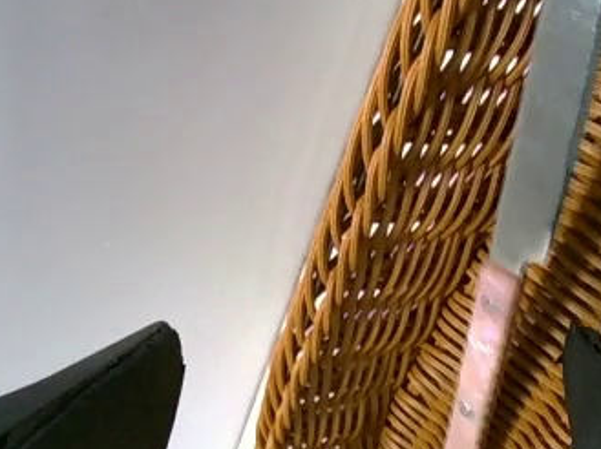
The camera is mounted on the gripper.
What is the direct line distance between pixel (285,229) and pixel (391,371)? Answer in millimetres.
95 mm
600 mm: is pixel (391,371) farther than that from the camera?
no
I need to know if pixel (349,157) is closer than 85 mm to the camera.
no
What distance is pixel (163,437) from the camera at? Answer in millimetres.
144 mm
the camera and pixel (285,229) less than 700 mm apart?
yes
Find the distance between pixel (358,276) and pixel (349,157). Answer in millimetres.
41 mm
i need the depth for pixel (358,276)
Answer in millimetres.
229 mm
